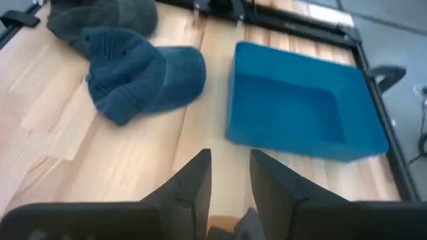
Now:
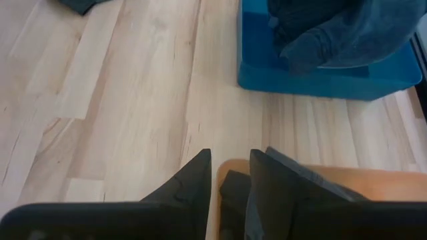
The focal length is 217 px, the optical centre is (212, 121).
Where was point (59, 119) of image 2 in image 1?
[47, 157]
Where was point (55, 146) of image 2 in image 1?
[38, 185]
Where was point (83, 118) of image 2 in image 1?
[72, 159]
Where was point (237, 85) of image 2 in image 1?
[226, 139]
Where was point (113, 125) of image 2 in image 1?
[101, 167]
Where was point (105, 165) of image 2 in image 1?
hidden
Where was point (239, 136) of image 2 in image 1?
[224, 188]
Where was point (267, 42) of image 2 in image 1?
[255, 100]
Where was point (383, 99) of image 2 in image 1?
[359, 163]
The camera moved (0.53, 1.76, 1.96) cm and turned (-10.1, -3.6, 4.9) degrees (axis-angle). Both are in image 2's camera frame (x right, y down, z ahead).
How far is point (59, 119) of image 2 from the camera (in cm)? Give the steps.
In image 1: (47, 157)
Lens distortion: small
Without the rotation = (47, 157) rotated by (10.1, 3.6, -4.9) degrees = (72, 130)
Disparity in x = 72 − 59 = 13 px
Pixels from centre = 72 − 212 = -140 px
Depth = (focal length × move right − pixels from centre × move ahead) ÷ disparity = (217 × 0.53 − (-140) × 1.96) ÷ 13 = (115.01 − (-274.4)) ÷ 13 = 389.41 ÷ 13 = 30.0 cm
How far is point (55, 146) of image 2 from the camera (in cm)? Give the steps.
In image 1: (38, 185)
Lens distortion: small
Without the rotation = (38, 185) rotated by (10.1, 3.6, -4.9) degrees = (69, 156)
Disparity in x = 69 − 55 = 14 px
Pixels from centre = 69 − 212 = -143 px
Depth = (focal length × move right − pixels from centre × move ahead) ÷ disparity = (217 × 0.53 − (-143) × 1.96) ÷ 14 = (115.01 − (-280.28)) ÷ 14 = 395.29 ÷ 14 = 28.2 cm
